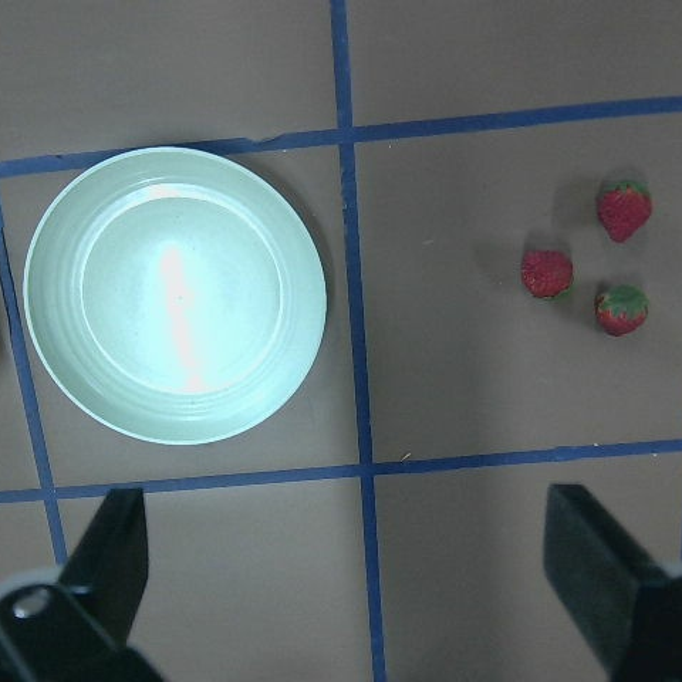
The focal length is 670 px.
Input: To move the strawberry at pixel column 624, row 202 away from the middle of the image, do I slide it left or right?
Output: Right.
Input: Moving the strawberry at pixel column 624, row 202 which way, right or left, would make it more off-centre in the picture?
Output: Right.
